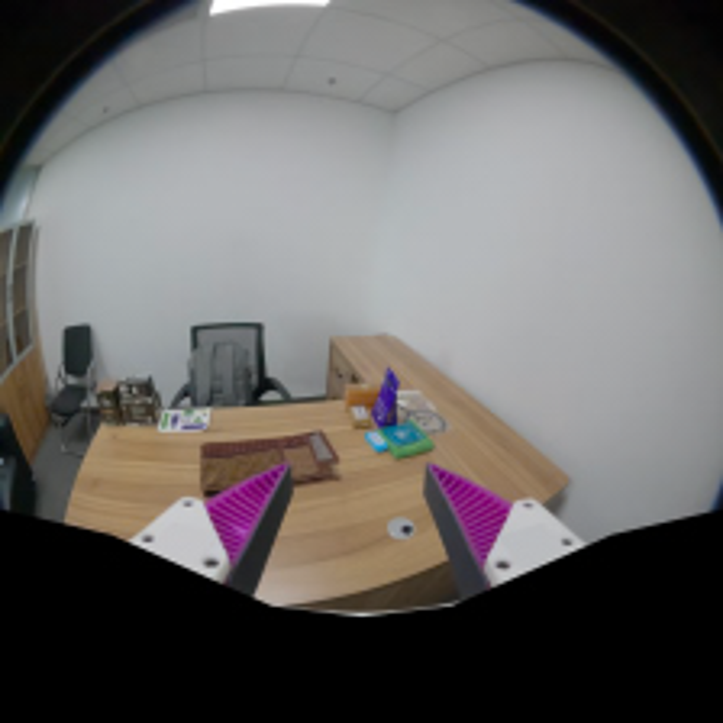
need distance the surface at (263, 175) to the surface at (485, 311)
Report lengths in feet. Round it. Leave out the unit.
5
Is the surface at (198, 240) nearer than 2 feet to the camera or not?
no
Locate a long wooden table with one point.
(195, 485)
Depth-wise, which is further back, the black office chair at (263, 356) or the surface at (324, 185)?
surface at (324, 185)
